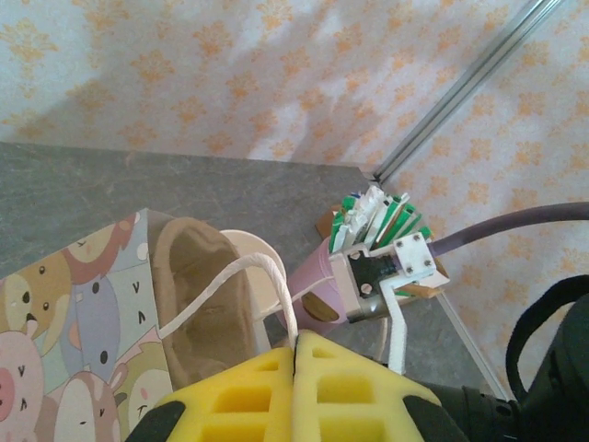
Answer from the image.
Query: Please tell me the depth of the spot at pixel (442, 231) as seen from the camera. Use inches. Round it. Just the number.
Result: 34
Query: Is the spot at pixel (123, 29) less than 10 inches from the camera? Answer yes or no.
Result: No.
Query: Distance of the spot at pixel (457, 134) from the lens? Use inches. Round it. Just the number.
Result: 32
